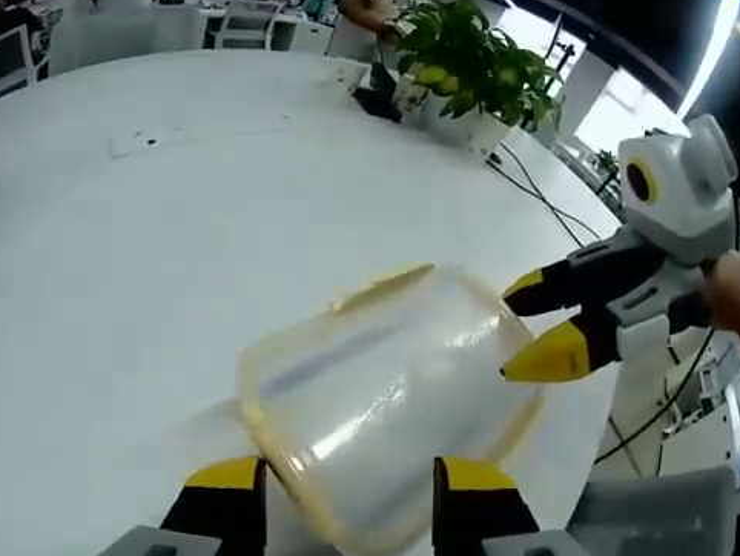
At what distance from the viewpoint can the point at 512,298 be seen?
0.207m

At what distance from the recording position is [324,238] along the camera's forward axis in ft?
0.957

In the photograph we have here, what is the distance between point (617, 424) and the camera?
1553 mm

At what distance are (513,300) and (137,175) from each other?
357 millimetres

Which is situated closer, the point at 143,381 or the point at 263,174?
the point at 143,381

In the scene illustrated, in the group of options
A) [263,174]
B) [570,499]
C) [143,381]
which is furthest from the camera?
[263,174]

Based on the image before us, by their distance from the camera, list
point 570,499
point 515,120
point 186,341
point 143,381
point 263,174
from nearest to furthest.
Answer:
point 143,381 → point 186,341 → point 570,499 → point 263,174 → point 515,120

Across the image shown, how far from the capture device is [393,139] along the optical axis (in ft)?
1.759

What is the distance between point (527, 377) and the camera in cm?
14.6

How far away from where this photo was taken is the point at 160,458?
0.422ft

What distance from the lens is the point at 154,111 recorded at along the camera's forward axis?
35.3cm

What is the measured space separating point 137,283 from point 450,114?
1.989 feet

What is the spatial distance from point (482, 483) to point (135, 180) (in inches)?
14.03

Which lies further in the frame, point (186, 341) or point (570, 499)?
point (570, 499)

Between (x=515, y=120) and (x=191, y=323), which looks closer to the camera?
(x=191, y=323)

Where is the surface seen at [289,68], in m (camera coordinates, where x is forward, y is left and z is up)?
(0.674, 0.191, 0.531)

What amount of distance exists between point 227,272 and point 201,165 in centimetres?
15.8

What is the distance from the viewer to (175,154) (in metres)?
0.299

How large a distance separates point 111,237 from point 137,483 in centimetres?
19.1

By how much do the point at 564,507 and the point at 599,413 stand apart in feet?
0.478

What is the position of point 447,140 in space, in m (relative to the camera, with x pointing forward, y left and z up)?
(0.636, -0.166, 0.294)

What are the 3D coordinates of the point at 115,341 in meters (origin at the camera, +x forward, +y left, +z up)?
(0.157, 0.161, -0.037)

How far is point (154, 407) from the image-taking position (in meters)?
0.145
